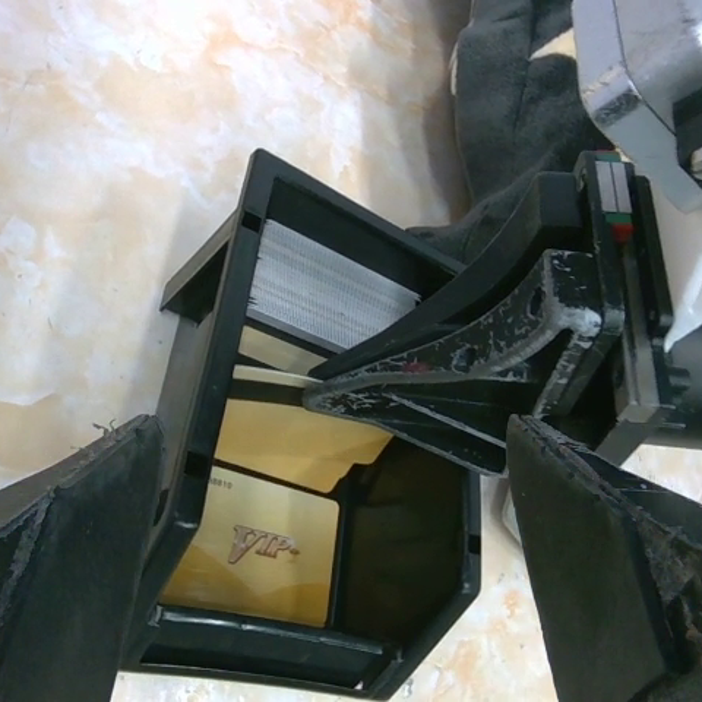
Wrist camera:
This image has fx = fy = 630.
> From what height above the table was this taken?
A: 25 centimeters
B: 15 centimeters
A
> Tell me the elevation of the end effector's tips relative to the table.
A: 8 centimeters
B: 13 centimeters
B
